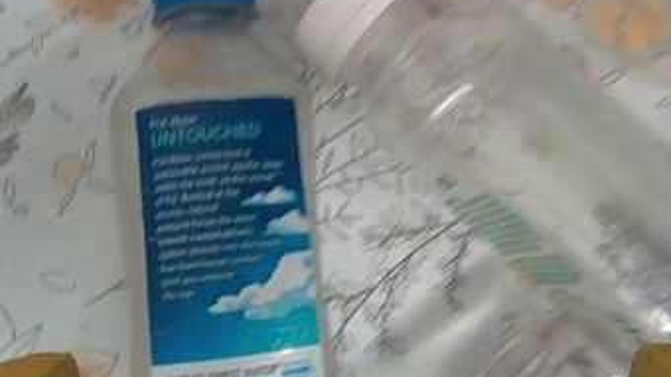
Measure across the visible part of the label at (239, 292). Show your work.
True size ≈ 3.9 cm
Edge pixels: (149, 300), (316, 286)
Apparent size = √((316 - 149)² + (300 - 286)²) = 168 px
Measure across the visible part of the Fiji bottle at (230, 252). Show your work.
True size ≈ 4.7 cm
Edge pixels: (126, 261), (315, 245)
Apparent size = √((315 - 126)² + (261 - 245)²) = 190 px
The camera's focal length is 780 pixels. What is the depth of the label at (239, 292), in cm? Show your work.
Distance from the camera = focal length × true size / apparent size = 780 × 3.9 / 168 = 18.1 cm
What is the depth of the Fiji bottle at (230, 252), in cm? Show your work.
Distance from the camera = focal length × true size / apparent size = 780 × 4.7 / 190 = 19.3 cm
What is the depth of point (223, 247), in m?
0.183
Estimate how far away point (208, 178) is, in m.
0.187
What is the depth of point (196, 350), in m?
0.178
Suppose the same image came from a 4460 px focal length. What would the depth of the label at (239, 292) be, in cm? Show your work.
Distance from the camera = focal length × true size / apparent size = 4460 × 3.9 / 168 = 103.5 cm
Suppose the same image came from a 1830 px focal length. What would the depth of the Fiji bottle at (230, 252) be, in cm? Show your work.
Distance from the camera = focal length × true size / apparent size = 1830 × 4.7 / 190 = 45.3 cm
